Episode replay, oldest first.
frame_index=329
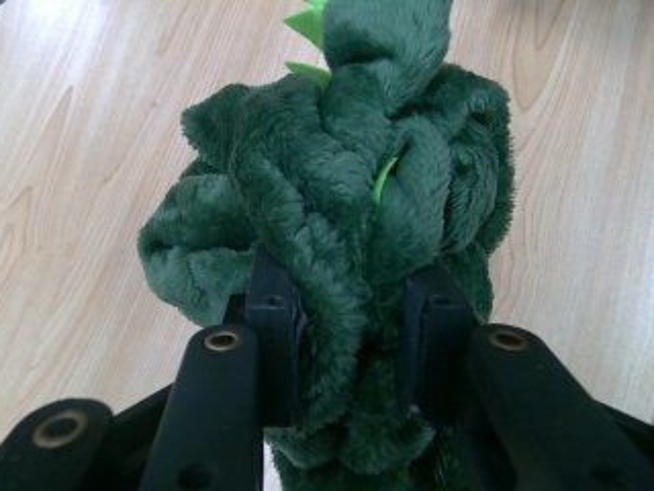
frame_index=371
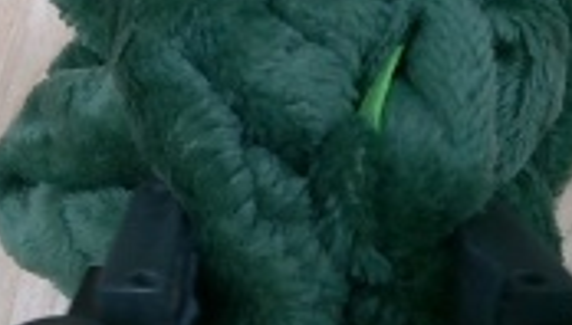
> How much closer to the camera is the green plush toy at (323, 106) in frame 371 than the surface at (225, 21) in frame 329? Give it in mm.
187mm
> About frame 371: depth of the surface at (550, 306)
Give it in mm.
about 76mm
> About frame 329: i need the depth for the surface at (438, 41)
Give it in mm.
about 88mm
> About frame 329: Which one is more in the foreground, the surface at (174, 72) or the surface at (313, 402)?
the surface at (313, 402)
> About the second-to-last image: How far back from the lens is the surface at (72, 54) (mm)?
about 281mm
